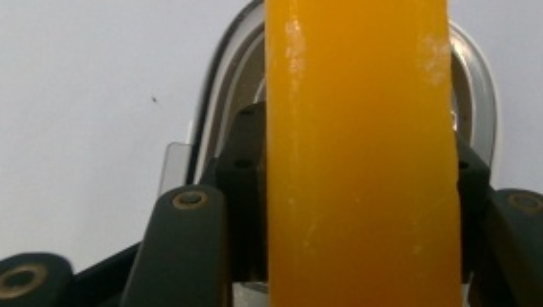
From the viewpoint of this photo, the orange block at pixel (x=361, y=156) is 72 millimeters away.
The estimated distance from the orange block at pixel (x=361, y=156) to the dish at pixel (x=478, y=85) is 117 millimeters.
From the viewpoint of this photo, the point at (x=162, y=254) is 65 millimeters away.
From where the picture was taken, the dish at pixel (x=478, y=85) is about 162 millimeters away.
